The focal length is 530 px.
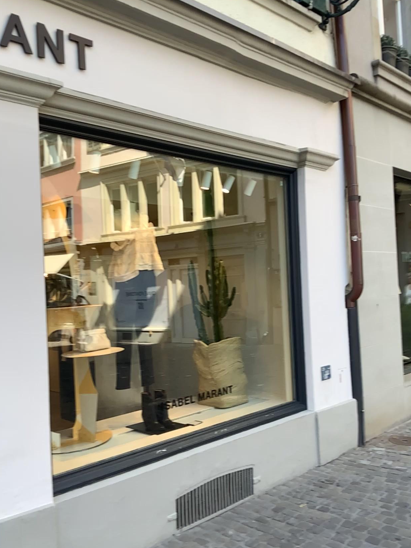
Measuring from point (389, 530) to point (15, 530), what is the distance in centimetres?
217

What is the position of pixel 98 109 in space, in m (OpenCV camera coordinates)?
(-0.62, -0.95, 3.10)

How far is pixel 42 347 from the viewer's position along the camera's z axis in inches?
110

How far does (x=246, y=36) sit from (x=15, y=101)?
5.86ft

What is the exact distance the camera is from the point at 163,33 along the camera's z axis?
340cm

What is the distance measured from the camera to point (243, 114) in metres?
3.99

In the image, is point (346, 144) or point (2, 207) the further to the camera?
point (346, 144)

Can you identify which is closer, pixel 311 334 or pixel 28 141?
pixel 28 141

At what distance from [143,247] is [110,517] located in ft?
6.08

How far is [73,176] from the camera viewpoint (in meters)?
4.19

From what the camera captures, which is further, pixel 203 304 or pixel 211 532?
pixel 203 304

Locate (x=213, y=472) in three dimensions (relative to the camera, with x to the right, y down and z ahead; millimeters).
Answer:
(54, 1349, 3605)

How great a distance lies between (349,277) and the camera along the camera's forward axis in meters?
4.88

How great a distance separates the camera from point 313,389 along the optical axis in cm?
447

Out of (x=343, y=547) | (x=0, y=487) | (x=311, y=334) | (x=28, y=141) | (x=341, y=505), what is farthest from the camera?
(x=311, y=334)

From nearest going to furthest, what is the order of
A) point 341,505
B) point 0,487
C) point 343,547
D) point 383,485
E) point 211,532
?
point 0,487 → point 343,547 → point 211,532 → point 341,505 → point 383,485

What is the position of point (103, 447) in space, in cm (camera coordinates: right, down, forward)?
(-63, 108, 331)

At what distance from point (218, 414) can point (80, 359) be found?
1216mm

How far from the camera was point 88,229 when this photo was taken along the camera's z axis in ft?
14.1

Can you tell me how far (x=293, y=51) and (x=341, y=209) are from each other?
145cm

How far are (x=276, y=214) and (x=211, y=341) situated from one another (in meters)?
1.34

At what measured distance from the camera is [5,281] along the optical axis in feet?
8.71

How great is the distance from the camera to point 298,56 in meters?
4.20
